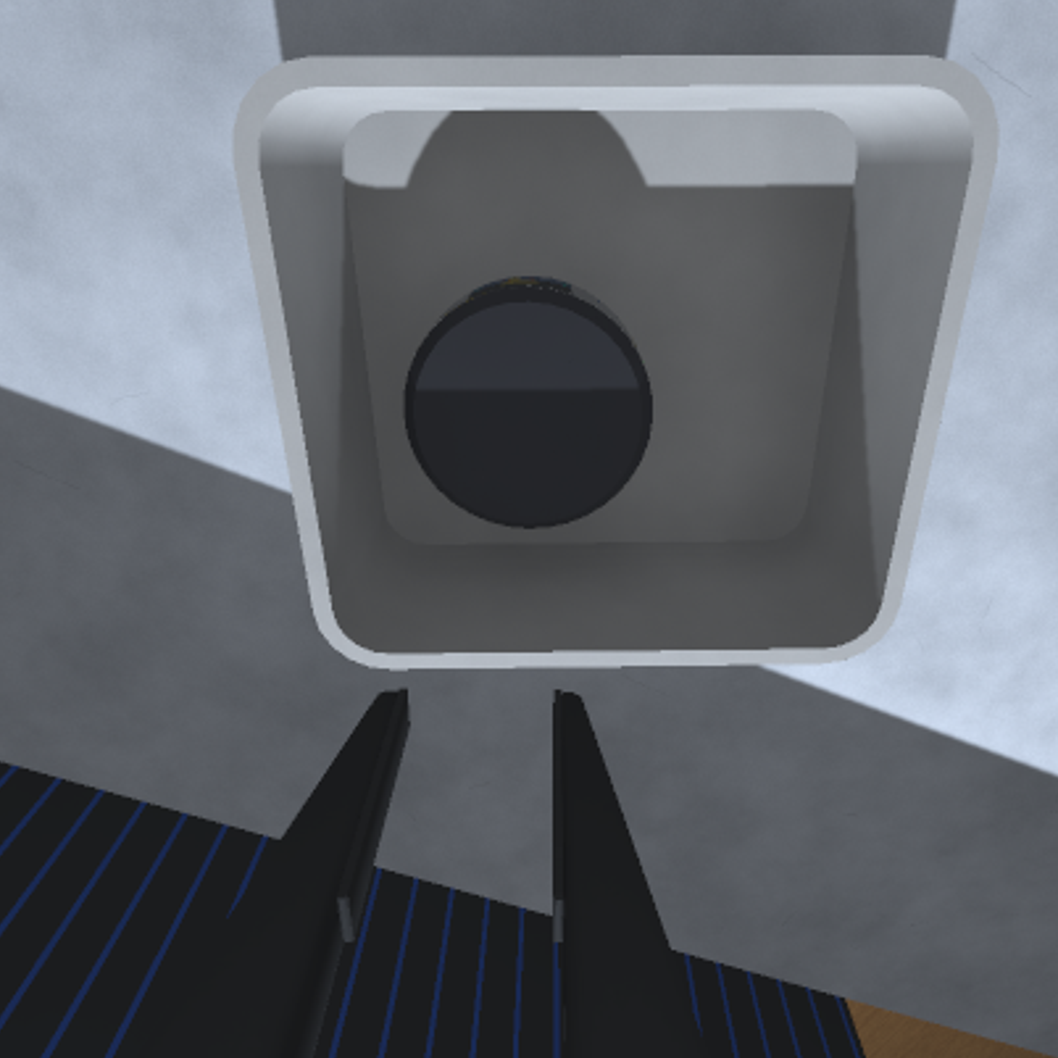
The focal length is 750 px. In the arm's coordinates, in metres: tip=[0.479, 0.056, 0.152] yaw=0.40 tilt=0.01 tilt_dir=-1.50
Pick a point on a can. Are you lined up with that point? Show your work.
Can: pixel (527, 403)
Spot straight below the gripper: (521, 422)
Gap right in the image: about 0.002 m
Gap up in the image: about 0.007 m
Image right, in the arm's axes = (cos(yaw), sin(yaw)) = (cos(0.40), sin(0.40)) = (0.921, 0.389)
Image up, in the arm's axes = (-sin(yaw), cos(yaw)) = (-0.389, 0.921)
Move = gap right * image right + gap up * image up = 0.002 * (0.921, 0.389) + 0.007 * (-0.389, 0.921) = (-0.001, 0.007) m
Target = tip + move = (0.479, 0.056) + (-0.001, 0.007) = (0.478, 0.063) m
Distance to move = sqrt((-0.001)^2 + 0.007^2) = 0.007 m
Lined up (within 0.02 m)? 0.007 < 0.02, so yes
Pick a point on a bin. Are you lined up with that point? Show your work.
Bin: pixel (725, 298)
Spot straight below the gripper: (521, 422)
Gap right in the image: about 0.071 m
Gap up in the image: about 0.037 m
Image right, in the arm's axes = (cos(yaw), sin(yaw)) = (cos(0.40), sin(0.40)) = (0.921, 0.389)
Image up, in the arm's axes = (-sin(yaw), cos(yaw)) = (-0.389, 0.921)
Move = gap right * image right + gap up * image up = 0.071 * (0.921, 0.389) + 0.037 * (-0.389, 0.921) = (0.051, 0.062) m
Target = tip + move = (0.479, 0.056) + (0.051, 0.062) = (0.530, 0.118) m
Distance to move = sqrt(0.051^2 + 0.062^2) = 0.080 m
Lined up (within 0.02 m)? 0.080 >= 0.02, so no
